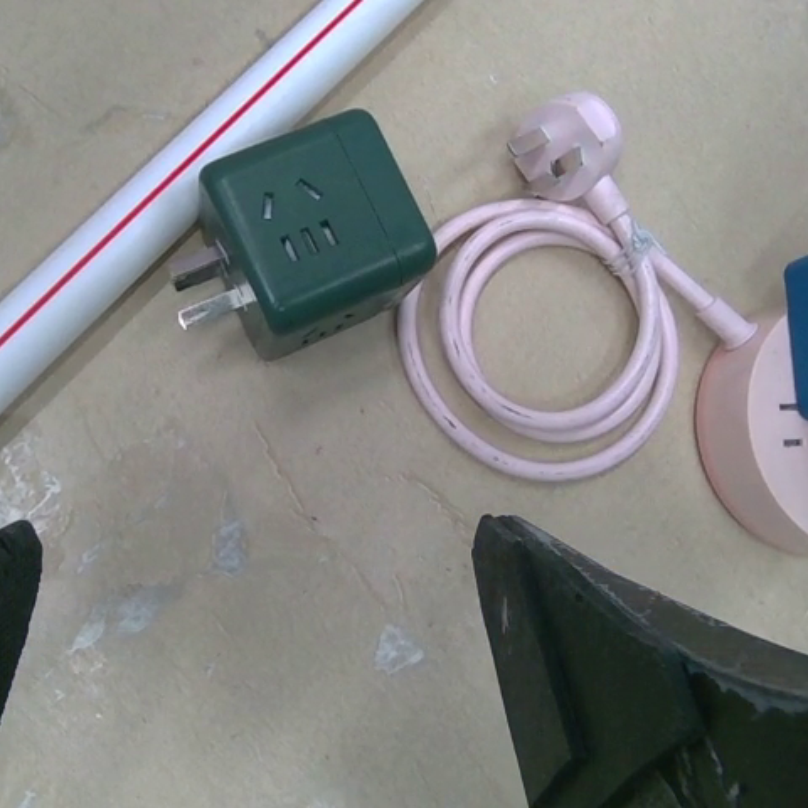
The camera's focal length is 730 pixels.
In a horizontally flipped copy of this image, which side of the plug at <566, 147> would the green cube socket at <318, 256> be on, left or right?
right
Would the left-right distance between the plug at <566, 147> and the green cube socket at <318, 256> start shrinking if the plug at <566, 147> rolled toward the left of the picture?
yes
